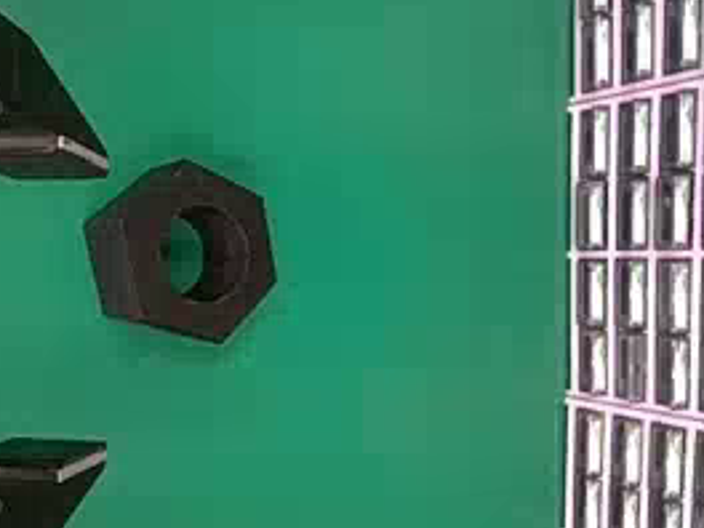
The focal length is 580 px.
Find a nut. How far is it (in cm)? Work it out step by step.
Pixel: (249, 270)
Edge pixels: (89, 223), (273, 271)
Apparent span = sqrt((273 - 89)**2 + (271 - 223)**2) = 190 px
Real span ~ 9.7 cm
Depth = focal length * real span / apparent span = 580 * 9.7 / 190 = 29.6 cm
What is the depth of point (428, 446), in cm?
51.0
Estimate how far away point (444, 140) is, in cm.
50.3
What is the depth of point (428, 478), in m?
0.512
